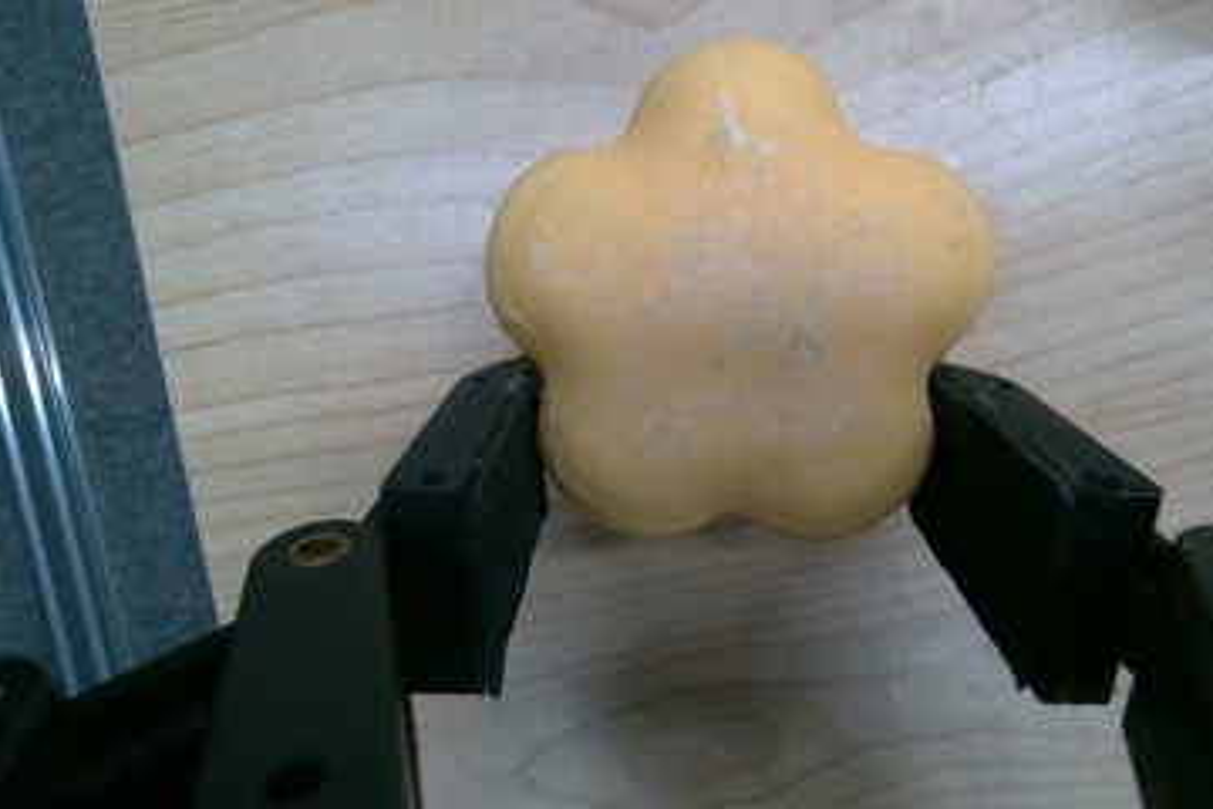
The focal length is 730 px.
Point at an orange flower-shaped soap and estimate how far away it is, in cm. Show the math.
Pixel: (739, 261)
Edges: (538, 165), (925, 462)
Span in pixels = sqrt((925 - 538)^2 + (462 - 165)^2) = 488 px
Actual span: about 5.4 cm
Depth = focal length * actual span / span in pixels = 730 * 5.4 / 488 = 8.1 cm
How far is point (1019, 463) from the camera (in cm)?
7.6
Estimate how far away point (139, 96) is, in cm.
11.9
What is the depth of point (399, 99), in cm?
11.7
